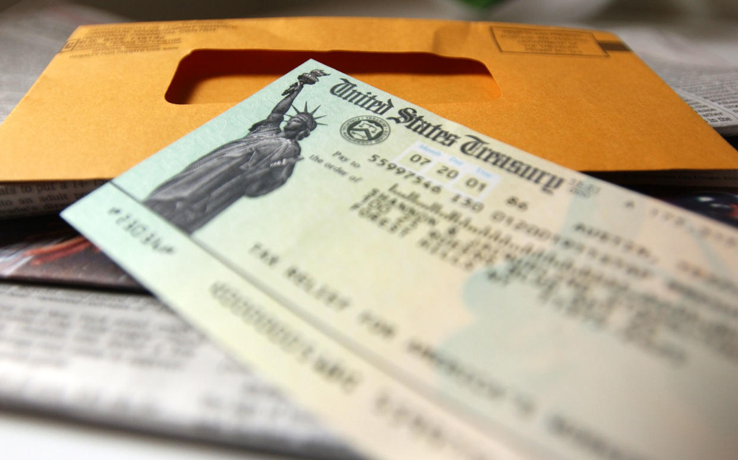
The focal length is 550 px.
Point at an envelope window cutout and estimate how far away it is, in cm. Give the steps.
Pixel: (365, 67)
Endpoints: (176, 73), (495, 82)
Size in the image = sqrt((495 - 176)^2 + (82 - 73)^2) = 319 px
Actual size: about 10.3 cm
Depth = focal length * actual size / size in the image = 550 * 10.3 / 319 = 17.8 cm
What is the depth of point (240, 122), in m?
0.142
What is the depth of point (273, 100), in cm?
15.0
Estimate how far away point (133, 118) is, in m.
0.145
